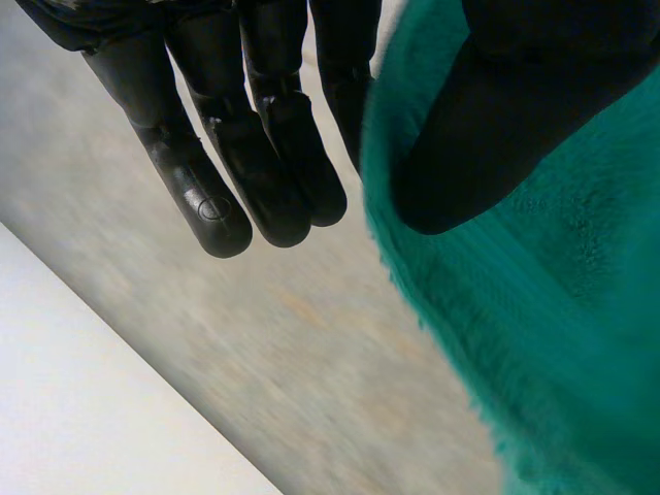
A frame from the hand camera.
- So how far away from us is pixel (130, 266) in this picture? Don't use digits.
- seventy centimetres
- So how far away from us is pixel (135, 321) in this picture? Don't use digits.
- sixty-eight centimetres
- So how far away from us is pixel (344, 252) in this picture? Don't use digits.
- fifty-nine centimetres
